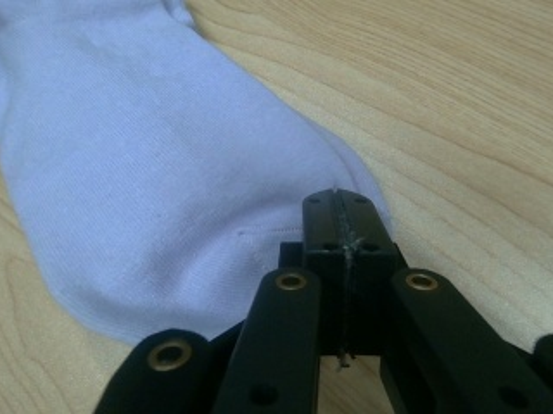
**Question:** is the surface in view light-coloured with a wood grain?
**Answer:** Yes, light wood grain.

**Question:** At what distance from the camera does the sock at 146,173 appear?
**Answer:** 3.8 inches

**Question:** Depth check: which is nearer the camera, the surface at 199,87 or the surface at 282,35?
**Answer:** the surface at 199,87

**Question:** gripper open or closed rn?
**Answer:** Closed, fingertips together.

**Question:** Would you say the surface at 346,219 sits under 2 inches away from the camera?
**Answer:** no

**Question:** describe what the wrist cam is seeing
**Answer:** A pale lilac sock lies on a light wood-grain surface, running off the upper left of the frame. A black gripper with brass-coloured rings at its joints comes in from the bottom, with its fingertips over the sock's lower right edge.

